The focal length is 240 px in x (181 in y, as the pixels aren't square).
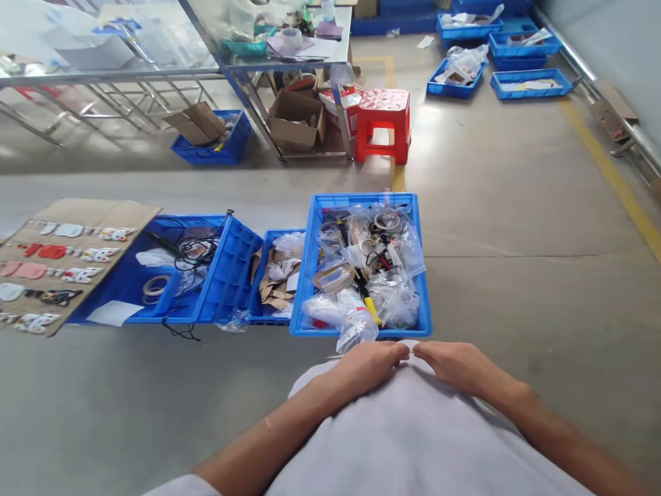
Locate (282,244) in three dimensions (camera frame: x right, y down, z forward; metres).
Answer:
(-0.260, -0.024, 1.441)

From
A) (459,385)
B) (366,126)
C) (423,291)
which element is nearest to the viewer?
(459,385)

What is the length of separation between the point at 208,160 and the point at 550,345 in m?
2.723

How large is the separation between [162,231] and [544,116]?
281.7cm

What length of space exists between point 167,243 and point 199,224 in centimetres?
18.6

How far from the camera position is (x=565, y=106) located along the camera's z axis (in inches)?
66.59

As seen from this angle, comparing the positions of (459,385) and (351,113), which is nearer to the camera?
(459,385)

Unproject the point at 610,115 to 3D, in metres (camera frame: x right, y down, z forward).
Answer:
(2.091, -1.321, 1.507)

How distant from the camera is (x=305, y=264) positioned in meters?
0.819

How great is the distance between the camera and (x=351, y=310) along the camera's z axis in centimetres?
62.9

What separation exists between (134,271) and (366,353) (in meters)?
1.270

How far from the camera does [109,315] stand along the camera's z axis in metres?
1.175

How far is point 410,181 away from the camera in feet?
5.485

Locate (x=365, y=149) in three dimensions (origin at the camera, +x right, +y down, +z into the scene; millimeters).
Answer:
(257, -937, 1723)

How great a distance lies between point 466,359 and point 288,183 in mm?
1970

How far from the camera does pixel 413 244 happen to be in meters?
0.776

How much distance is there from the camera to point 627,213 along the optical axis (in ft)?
4.179

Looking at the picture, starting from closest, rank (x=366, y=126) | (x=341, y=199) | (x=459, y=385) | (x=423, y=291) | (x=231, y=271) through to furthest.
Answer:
(x=459, y=385), (x=423, y=291), (x=341, y=199), (x=231, y=271), (x=366, y=126)

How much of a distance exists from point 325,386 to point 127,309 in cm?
119.2

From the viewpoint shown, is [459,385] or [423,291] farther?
[423,291]

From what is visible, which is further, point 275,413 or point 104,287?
point 104,287

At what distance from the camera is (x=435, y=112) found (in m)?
1.966

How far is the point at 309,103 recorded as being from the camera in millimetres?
1861
